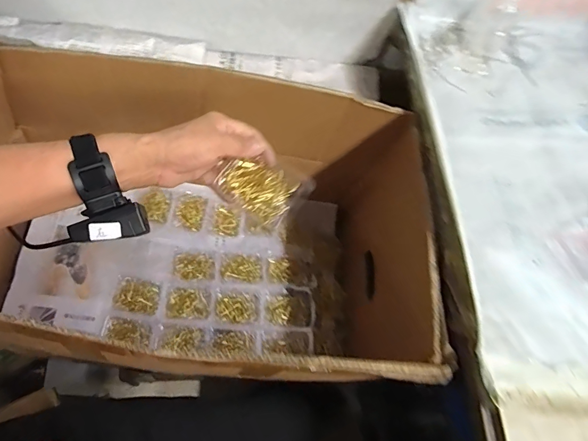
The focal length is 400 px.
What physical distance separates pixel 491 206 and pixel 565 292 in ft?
0.352

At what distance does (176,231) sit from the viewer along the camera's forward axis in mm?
714

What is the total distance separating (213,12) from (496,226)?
0.463 meters

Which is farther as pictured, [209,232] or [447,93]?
[209,232]

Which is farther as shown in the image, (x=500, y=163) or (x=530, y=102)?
(x=530, y=102)

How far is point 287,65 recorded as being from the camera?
65.2cm

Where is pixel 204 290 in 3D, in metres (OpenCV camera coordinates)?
(-0.158, 0.120, 0.678)

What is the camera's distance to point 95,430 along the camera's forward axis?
1.480ft

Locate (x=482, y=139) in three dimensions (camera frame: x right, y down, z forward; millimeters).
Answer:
(220, -98, 532)

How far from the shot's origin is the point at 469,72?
576mm

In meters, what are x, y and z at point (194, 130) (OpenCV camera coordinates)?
(-0.094, -0.084, 0.365)

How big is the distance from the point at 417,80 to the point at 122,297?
1.784 feet

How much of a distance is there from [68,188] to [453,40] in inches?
21.16

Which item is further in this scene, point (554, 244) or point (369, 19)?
point (369, 19)

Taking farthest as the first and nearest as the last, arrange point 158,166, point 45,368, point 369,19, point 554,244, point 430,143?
point 45,368, point 369,19, point 430,143, point 554,244, point 158,166

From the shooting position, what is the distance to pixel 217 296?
26.67 inches

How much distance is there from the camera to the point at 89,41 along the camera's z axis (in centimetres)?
52.4

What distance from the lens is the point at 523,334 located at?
1.414 ft

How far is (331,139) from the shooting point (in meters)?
0.612

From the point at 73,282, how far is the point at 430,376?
0.541 metres

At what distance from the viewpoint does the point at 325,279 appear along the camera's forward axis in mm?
748

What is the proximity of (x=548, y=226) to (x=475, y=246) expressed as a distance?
8.5cm

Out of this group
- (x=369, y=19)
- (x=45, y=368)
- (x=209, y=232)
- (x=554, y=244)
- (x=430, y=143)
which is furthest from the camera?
(x=45, y=368)
